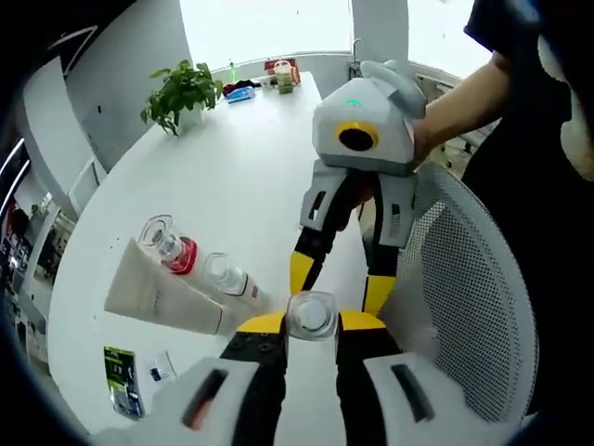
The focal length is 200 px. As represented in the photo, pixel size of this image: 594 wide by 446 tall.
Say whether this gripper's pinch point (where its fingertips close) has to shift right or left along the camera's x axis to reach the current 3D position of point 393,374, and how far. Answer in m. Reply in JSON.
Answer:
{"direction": "right", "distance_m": 0.032}

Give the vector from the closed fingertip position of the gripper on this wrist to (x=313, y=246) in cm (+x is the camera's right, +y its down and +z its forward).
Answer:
(1.3, -3.1, 3.5)

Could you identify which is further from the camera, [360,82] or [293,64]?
[293,64]

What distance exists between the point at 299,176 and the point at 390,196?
0.293 m

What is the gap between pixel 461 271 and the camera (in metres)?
0.159

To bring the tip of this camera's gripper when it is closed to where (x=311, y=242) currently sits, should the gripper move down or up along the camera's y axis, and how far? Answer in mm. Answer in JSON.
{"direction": "up", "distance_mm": 34}

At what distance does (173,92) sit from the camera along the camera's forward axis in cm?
52.1

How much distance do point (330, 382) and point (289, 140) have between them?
1.802ft

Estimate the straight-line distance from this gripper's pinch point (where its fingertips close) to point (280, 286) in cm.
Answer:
15.5

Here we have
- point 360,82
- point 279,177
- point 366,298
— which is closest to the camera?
point 360,82

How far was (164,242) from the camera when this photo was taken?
0.461 ft

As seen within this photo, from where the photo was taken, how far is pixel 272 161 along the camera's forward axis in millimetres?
461

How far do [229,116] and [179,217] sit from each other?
0.575 metres

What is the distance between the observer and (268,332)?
0.082 m

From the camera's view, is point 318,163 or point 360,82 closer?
point 360,82

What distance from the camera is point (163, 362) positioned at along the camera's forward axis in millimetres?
192

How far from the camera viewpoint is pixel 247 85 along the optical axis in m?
0.953

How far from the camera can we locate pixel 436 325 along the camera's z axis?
0.178m

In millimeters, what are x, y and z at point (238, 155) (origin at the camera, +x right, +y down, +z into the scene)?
(-170, -183, 497)

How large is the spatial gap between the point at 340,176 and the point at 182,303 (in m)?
0.186

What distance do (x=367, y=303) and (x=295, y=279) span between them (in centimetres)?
6.2

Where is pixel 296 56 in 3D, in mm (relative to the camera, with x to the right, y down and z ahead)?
(-45, -1732, 1497)

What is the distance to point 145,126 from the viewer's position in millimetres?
1825

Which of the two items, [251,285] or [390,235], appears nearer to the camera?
[390,235]

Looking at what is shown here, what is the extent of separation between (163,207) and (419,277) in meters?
0.545

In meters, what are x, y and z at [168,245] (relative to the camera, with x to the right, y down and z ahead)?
(-0.118, 0.021, 0.146)

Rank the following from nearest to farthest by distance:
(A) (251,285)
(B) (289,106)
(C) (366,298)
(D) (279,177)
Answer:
(C) (366,298) < (A) (251,285) < (D) (279,177) < (B) (289,106)
